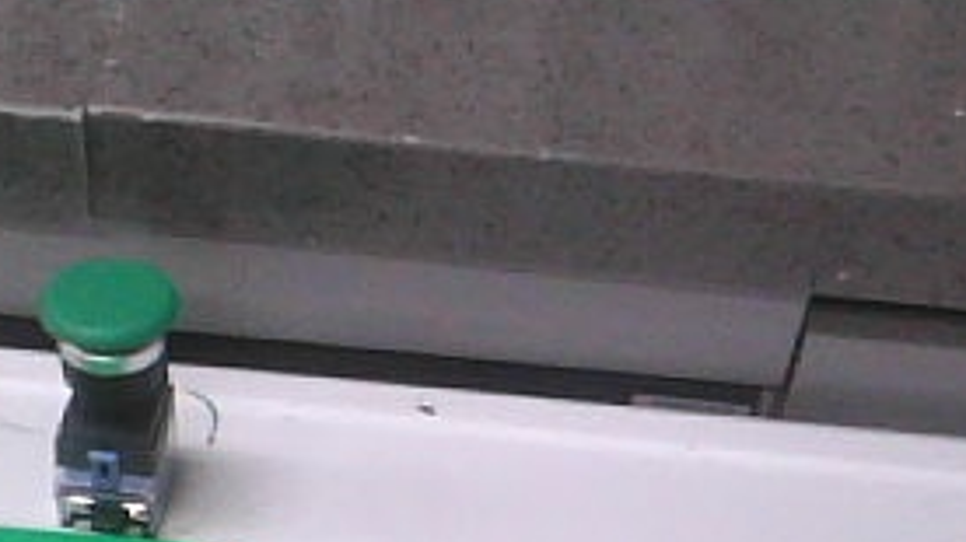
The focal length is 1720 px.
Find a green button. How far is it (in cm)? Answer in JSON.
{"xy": [110, 305], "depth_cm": 47.0}
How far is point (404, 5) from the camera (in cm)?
56.7
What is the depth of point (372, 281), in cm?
54.7
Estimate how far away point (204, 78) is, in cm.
52.4
